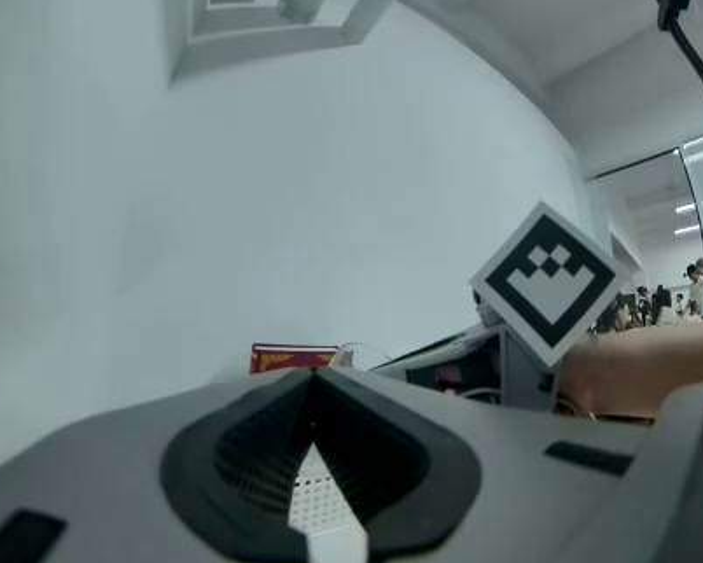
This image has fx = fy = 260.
Which one is more distant from the lens: the point at (264,196) or the point at (504,118)? -> the point at (504,118)
Which one is more distant from the lens: the point at (266,184) or the point at (481,84)? -> the point at (481,84)
Which one is more distant from the lens: the point at (312,91) or the point at (142,319)? -> the point at (312,91)
distance camera the point at (135,205) -> 40.7 cm
How far apart are the point at (481,84) and the point at (312,91) in real space, point to point? -> 98.7 cm
What distance is there between the point at (504,118) and the point at (135,205)? -> 153.8 cm
